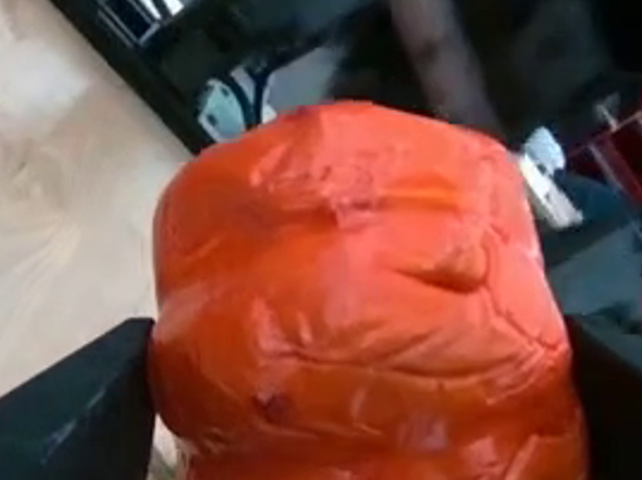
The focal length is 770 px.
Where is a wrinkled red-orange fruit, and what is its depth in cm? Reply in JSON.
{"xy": [363, 368], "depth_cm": 8.4}
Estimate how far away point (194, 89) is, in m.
0.54
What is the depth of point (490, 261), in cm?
9.1
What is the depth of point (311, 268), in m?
0.09
